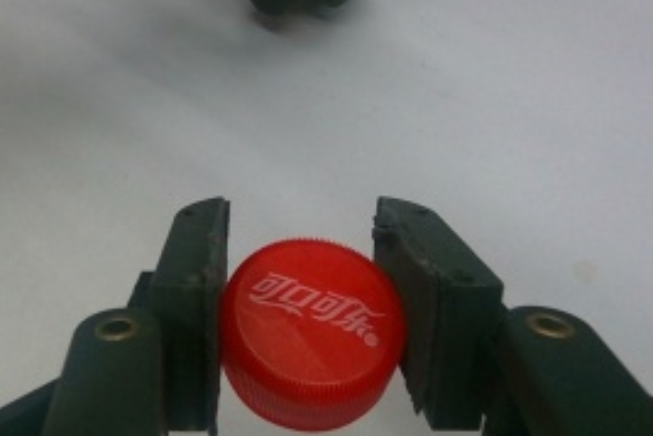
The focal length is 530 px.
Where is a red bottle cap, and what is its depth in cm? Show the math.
Position in the image: (311, 334)
Edges: (313, 238), (313, 432)
Apparent span = 432 - 238 = 194 px
True span ≈ 3.0 cm
Distance from the camera = focal length × true span / apparent span = 530 × 3.0 / 194 = 8.2 cm
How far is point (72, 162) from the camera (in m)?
0.21
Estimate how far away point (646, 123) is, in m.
0.18
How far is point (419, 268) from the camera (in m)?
0.08
